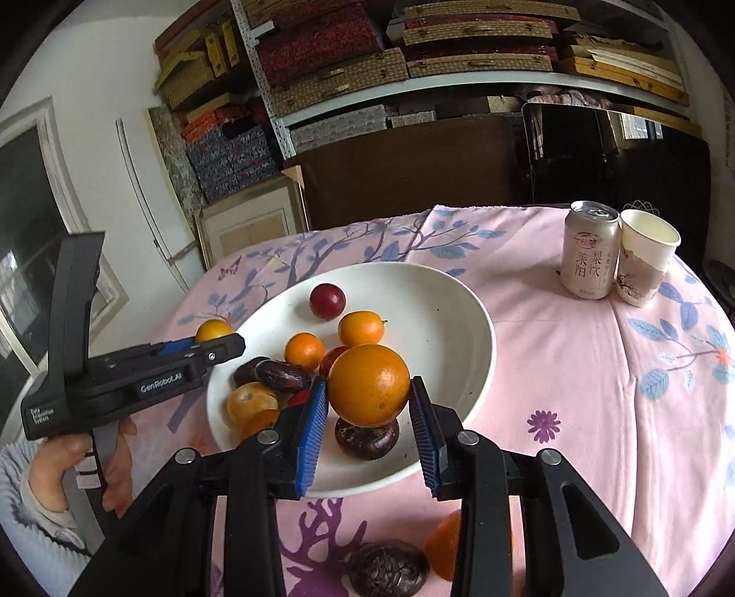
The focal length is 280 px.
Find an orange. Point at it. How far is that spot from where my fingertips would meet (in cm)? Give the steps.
Where the fingertips would meet: at (372, 391), depth: about 12.9 cm
Orange: at (368, 382), depth: about 10.7 cm
Ahead = object depth - fingertip depth = 10.7 - 12.9 = -2.2 cm
Right of the fingertips: about -0.1 cm
Down from the fingertips: about -1.0 cm
Straight-line distance = sqrt(ahead^2 + right^2 + down^2) = sqrt((-2.2)^2 + (-0.1)^2 + (-1.0)^2) = 2.4 cm
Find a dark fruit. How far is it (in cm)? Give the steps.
Pixel: (327, 301)
Edge pixels: (327, 283), (327, 320)
Apparent size = 320 - 283 = 37 px
Actual size: about 3.9 cm
Distance = focal length * actual size / apparent size = 280 * 3.9 / 37 = 29.5 cm
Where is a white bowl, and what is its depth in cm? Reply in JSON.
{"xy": [440, 326], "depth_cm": 25.7}
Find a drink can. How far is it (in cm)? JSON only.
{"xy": [590, 224], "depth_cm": 19.2}
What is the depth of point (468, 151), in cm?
82.4
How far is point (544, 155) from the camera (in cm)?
68.7
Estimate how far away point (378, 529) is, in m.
0.140
